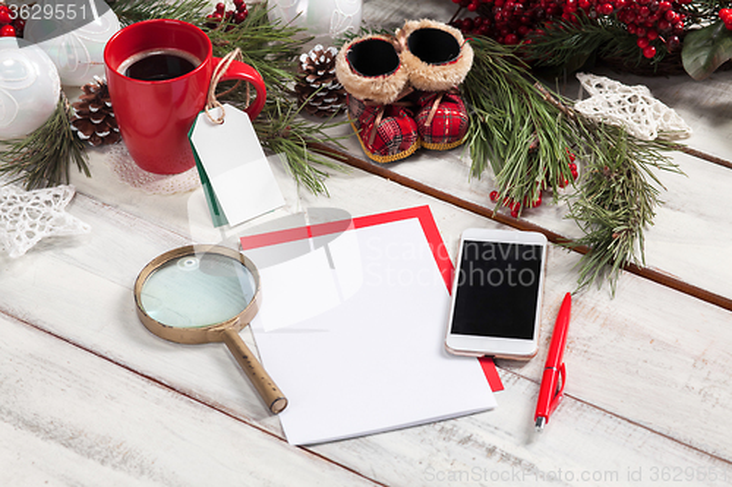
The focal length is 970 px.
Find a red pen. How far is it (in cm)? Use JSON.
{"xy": [554, 367], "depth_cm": 78.1}
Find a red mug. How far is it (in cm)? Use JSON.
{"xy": [166, 97], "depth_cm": 84.2}
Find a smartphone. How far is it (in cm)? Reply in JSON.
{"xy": [497, 294], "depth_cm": 82.6}
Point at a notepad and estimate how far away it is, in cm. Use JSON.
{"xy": [362, 326], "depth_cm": 82.6}
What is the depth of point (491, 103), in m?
0.98
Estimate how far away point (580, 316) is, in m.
0.84
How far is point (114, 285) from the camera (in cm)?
85.0
